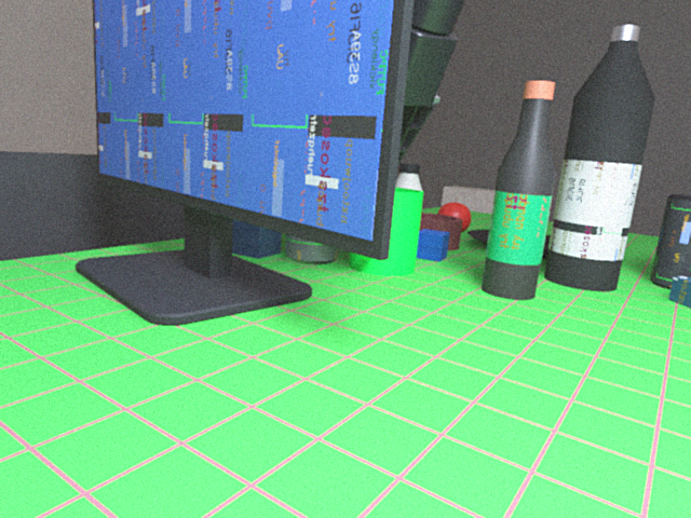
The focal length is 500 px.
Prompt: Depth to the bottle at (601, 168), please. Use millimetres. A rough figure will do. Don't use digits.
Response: five hundred eighty-three millimetres

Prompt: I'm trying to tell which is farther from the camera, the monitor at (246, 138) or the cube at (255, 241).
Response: the cube

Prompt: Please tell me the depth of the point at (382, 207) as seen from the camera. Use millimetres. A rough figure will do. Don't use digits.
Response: three hundred thirteen millimetres

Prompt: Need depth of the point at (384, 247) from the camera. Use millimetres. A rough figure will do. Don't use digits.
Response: three hundred nineteen millimetres

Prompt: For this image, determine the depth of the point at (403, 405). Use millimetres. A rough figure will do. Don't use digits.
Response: three hundred millimetres

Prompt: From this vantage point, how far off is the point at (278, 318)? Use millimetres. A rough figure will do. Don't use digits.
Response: four hundred thirty-one millimetres

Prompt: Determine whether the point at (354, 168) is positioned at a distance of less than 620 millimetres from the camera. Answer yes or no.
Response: yes

